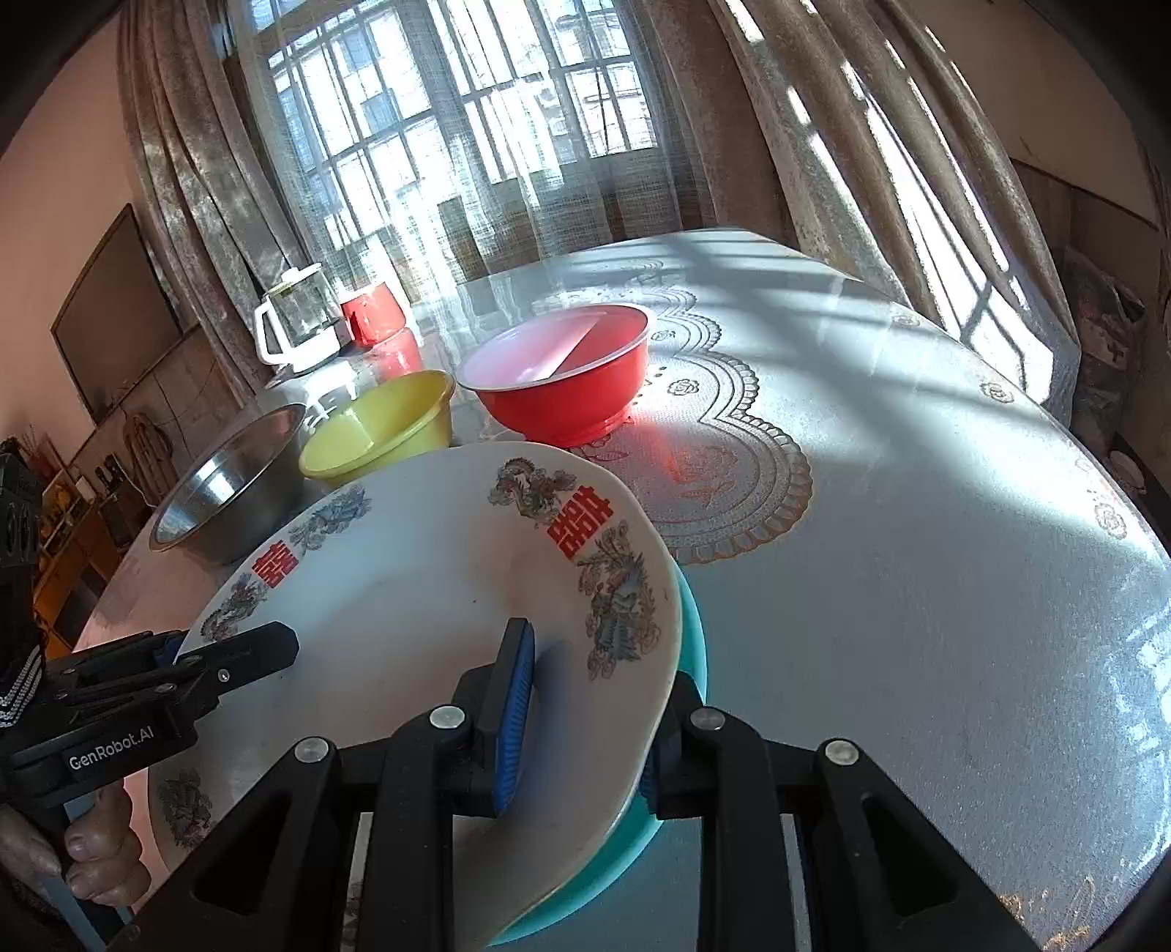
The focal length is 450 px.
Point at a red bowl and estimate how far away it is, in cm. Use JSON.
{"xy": [558, 378], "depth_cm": 20.4}
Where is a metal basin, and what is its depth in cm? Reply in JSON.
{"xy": [246, 491], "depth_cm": 23.5}
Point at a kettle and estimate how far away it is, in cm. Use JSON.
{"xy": [302, 312], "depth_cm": 61.5}
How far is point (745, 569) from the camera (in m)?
0.163
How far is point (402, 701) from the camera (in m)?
0.142
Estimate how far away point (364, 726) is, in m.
0.138
